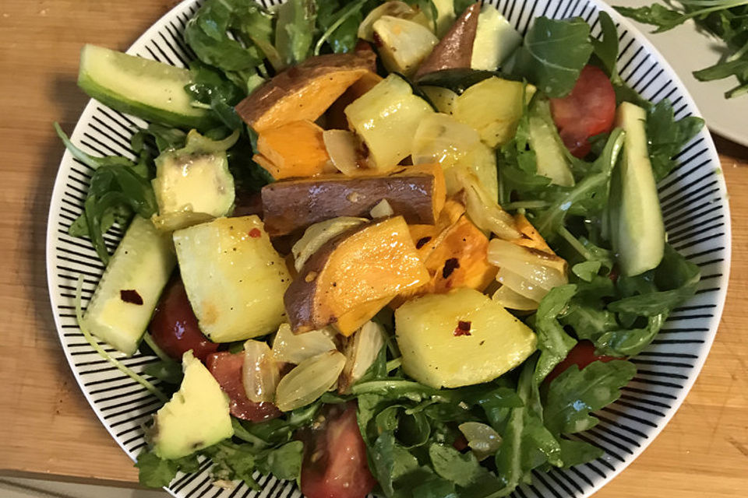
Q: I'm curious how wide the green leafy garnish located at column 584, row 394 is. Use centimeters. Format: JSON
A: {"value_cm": 2.0}
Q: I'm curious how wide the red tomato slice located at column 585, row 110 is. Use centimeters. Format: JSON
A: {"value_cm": 2.4}
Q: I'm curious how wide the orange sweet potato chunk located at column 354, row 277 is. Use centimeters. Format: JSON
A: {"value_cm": 2.8}
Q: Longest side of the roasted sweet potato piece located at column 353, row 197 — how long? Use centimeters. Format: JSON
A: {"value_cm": 6.2}
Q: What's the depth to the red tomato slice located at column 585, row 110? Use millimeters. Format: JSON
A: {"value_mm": 346}
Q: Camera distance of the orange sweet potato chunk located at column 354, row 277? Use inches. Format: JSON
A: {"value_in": 12.1}
